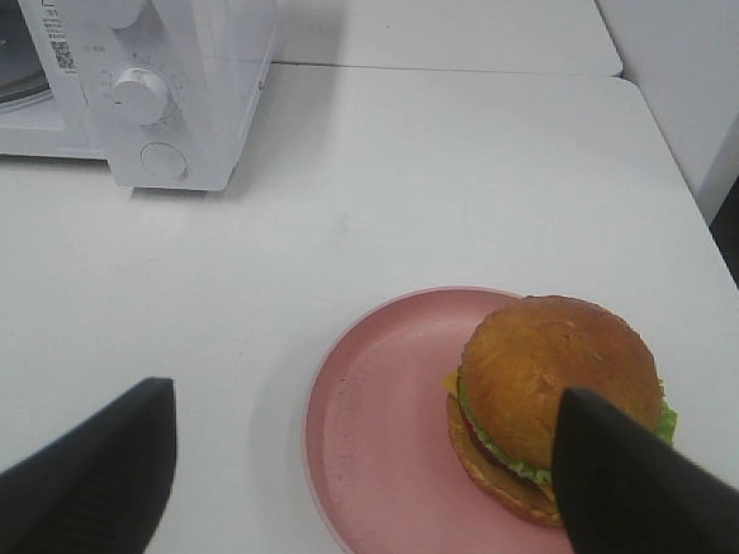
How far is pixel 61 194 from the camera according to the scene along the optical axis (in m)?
0.542

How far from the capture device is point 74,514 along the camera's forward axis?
0.081 meters

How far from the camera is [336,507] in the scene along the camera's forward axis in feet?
1.147

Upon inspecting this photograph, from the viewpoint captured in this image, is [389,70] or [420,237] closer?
[420,237]

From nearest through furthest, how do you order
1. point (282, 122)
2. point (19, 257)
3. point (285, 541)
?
point (285, 541) → point (19, 257) → point (282, 122)

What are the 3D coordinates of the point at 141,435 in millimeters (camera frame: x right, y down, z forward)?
(-36, 25, 102)

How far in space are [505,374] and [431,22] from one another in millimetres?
587

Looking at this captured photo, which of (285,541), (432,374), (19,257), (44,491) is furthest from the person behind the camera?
(19,257)

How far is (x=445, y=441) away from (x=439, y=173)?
0.270 meters

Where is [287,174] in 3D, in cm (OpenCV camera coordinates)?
(-7.4, -9.2, 56.6)

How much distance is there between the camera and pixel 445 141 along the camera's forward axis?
1.979 feet

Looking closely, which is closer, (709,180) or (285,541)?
(285,541)

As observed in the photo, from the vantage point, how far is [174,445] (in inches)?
4.81

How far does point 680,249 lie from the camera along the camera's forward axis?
0.504 metres

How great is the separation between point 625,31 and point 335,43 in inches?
13.06

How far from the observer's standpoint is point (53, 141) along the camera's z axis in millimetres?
504

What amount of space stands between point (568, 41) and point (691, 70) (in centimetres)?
20.1

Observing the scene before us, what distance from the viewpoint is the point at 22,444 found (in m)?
0.383

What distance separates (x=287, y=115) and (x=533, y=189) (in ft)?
0.827

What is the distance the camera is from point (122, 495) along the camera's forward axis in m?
0.097

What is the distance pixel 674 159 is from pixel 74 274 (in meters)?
0.534

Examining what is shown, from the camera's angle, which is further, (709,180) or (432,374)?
(709,180)

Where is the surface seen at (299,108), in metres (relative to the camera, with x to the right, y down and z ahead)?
(-0.071, -0.171, 0.640)
